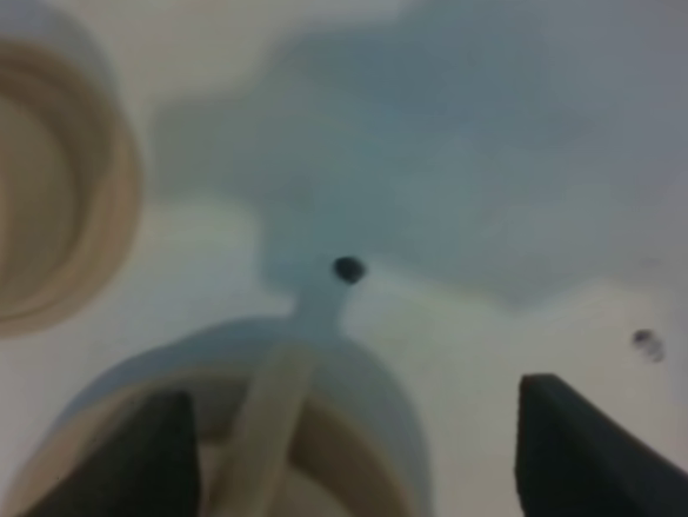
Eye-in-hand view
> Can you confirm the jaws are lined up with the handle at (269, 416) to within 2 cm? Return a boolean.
False
